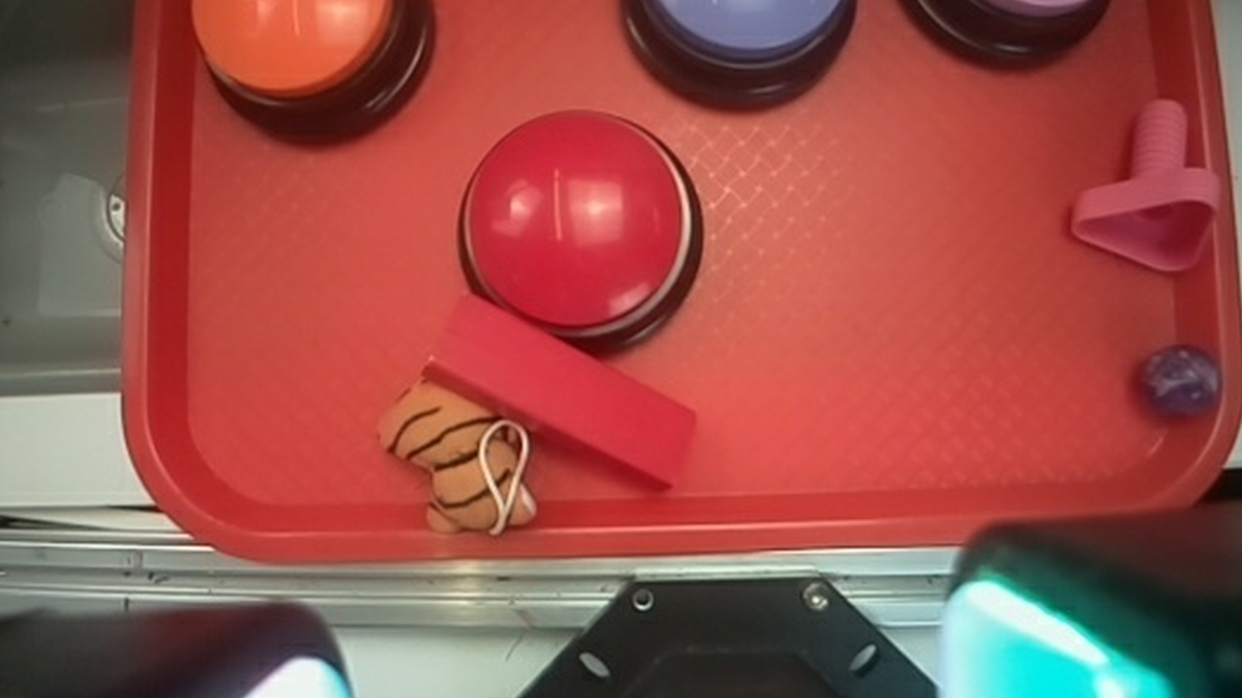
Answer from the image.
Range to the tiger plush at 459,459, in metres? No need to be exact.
Depth: 0.26 m.
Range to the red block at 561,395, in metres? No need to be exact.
Depth: 0.26 m.
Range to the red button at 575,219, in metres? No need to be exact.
Depth: 0.26 m.
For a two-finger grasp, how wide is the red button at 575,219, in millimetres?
I'd say 81 mm.
